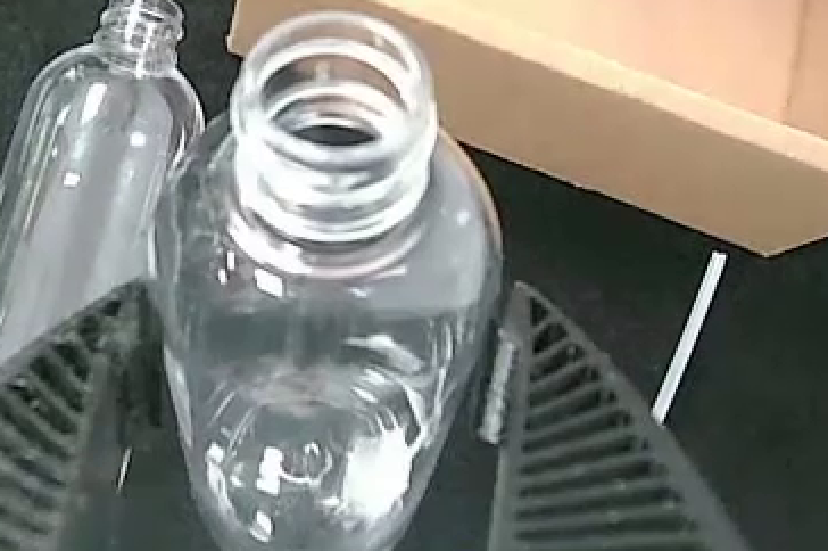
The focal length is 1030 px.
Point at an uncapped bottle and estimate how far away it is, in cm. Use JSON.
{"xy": [326, 240], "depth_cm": 11.0}
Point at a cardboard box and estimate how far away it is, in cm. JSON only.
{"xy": [549, 112], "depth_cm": 23.2}
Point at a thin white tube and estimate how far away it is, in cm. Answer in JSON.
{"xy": [694, 333], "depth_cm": 25.2}
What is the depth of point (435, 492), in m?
0.237
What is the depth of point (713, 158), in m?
0.223
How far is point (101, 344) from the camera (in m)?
0.119
